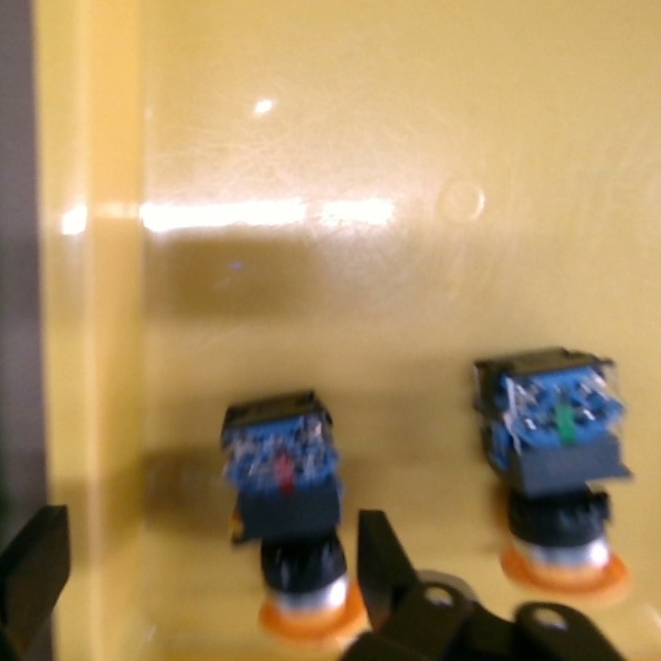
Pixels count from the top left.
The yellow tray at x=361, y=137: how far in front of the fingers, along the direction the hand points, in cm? roughly 2.8 centimetres
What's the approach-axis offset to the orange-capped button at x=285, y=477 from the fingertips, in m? roughly 0.008 metres
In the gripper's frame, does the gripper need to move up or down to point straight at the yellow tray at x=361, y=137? up
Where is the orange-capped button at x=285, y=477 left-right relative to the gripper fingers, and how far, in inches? 0.8 inches right
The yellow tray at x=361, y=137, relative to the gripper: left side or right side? right
